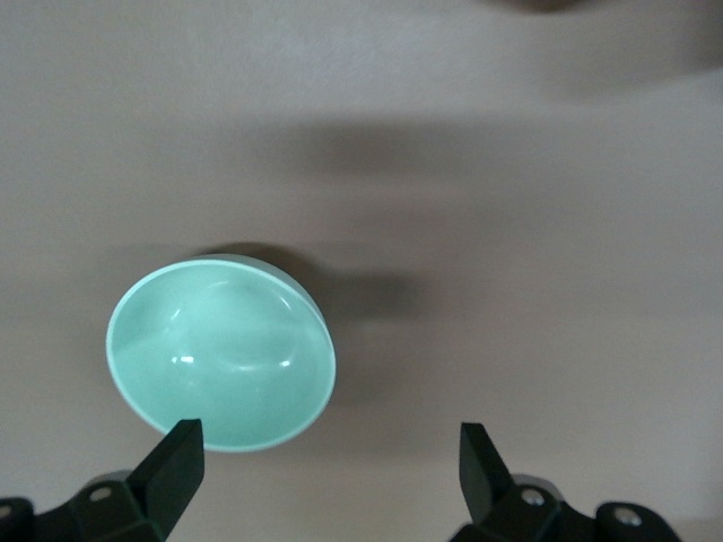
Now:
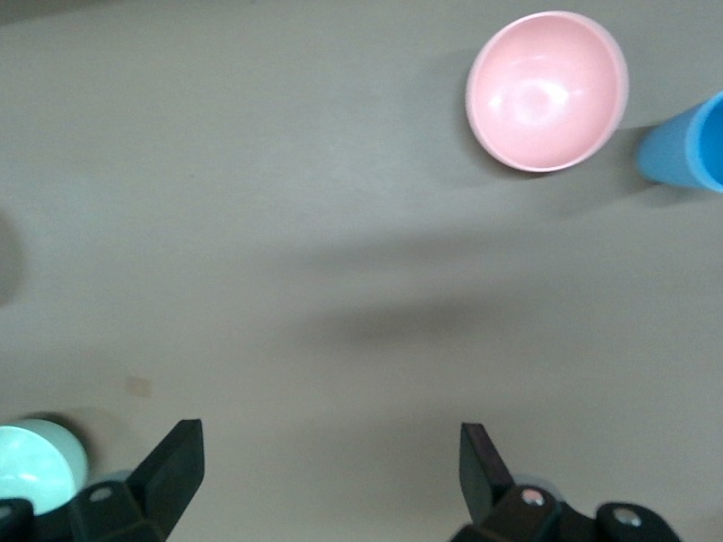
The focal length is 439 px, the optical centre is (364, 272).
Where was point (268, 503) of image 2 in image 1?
[71, 486]
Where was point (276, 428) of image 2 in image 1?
[74, 391]
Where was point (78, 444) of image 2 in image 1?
out of view
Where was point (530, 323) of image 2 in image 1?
[485, 274]
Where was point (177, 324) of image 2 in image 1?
out of view
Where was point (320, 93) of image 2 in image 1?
out of view
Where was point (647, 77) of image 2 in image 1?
out of view
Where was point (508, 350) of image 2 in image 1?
[445, 311]
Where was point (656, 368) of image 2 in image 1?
[651, 357]
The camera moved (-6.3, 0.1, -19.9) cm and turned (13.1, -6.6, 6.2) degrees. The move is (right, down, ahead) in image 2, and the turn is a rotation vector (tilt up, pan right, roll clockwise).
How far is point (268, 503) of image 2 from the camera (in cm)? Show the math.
In image 1: (71, 486)
Lens distortion: small
Corrected for the turn = (71, 486) rotated by (-13.1, 6.6, -6.2) degrees = (132, 639)
Disparity in x = 132 − 268 = -136 px
Pixels from centre = 132 − 364 = -232 px
Depth = (focal length × move right − pixels from centre × move ahead) ÷ disparity = (439 × (-6.3) − (-232) × (-19.9)) ÷ (-136) = (-2765.7 − 4616.8) ÷ (-136) = -7382.5 ÷ (-136) = 54.3 cm
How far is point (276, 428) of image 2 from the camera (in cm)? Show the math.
In image 1: (74, 391)
Lens distortion: small
Corrected for the turn = (74, 391) rotated by (-13.1, 6.6, -6.2) degrees = (138, 526)
Disparity in x = 138 − 276 = -138 px
Pixels from centre = 138 − 364 = -226 px
Depth = (focal length × move right − pixels from centre × move ahead) ÷ disparity = (439 × (-6.3) − (-226) × (-19.9)) ÷ (-138) = (-2765.7 − 4497.4) ÷ (-138) = -7263.1 ÷ (-138) = 52.6 cm
